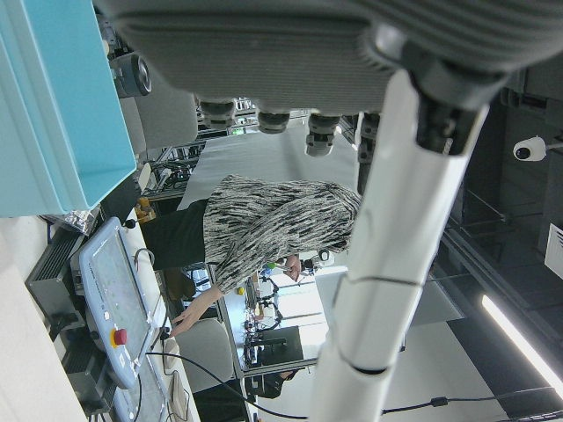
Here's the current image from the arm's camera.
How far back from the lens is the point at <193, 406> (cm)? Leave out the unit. 153.7
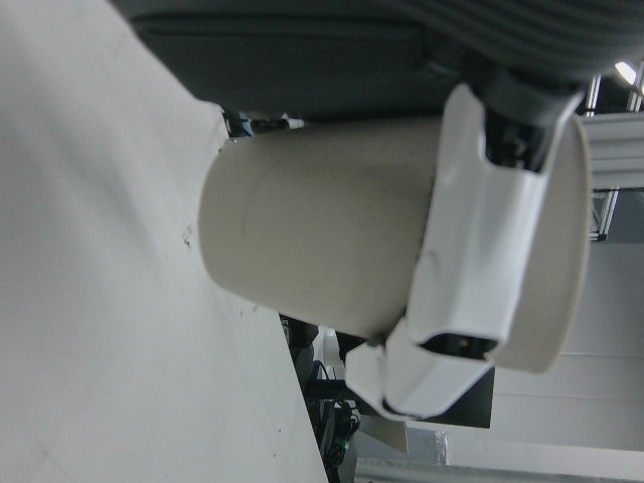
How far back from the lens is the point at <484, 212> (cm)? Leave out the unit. 7.7
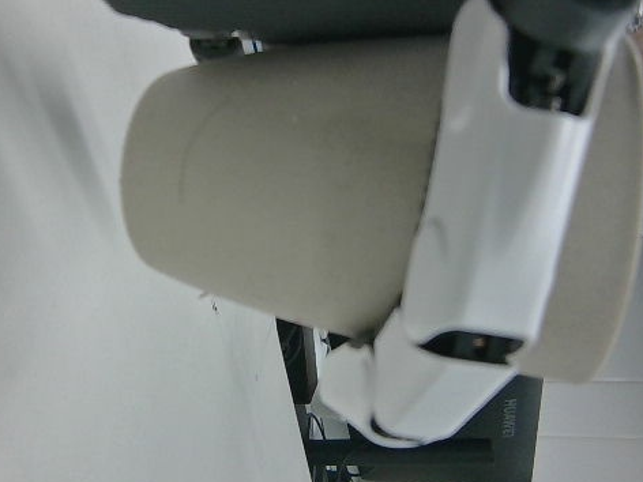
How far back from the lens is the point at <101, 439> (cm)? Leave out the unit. 32.3
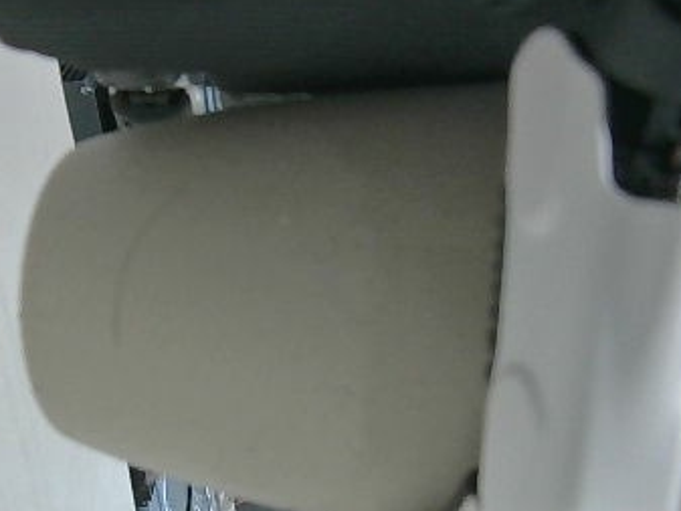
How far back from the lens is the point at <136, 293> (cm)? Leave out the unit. 11.7
